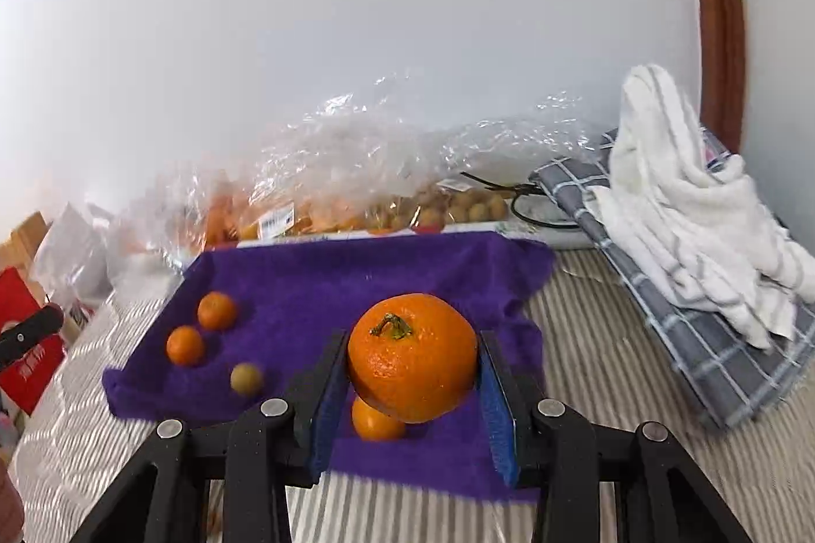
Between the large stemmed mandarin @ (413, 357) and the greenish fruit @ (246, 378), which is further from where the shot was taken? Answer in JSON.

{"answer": "greenish fruit"}

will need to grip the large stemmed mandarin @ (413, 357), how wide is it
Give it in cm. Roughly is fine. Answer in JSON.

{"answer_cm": 4}

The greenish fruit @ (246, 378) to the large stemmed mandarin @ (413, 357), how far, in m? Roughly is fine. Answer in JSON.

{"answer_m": 0.20}

